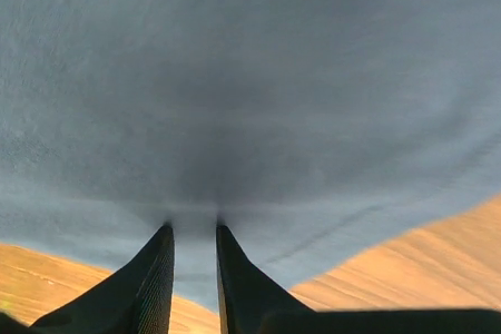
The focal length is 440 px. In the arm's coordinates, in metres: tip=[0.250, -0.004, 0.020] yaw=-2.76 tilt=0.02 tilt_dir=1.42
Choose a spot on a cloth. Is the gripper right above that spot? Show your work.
Cloth: pixel (79, 77)
Where the gripper would land: (194, 230)
Error right in the picture ≈ -0.023 m
Error up in the picture ≈ 0.065 m
Picture right, in the arm's axes = (cos(yaw), sin(yaw)) = (cos(-2.76), sin(-2.76)) = (-0.928, -0.372)
Picture up, in the arm's axes = (-sin(yaw), cos(yaw)) = (0.372, -0.928)
Move = error right × picture right + error up × picture up = -0.023 × (-0.928, -0.372) + 0.065 × (0.372, -0.928) = (0.046, -0.052) m
New position = tip + move = (0.250, -0.004) + (0.046, -0.052) = (0.296, -0.056) m
Distance to move = √(0.046² + (-0.052)²) = 0.069 m
Lined up (within 0.02 m)? 0.069 ≥ 0.02, so no
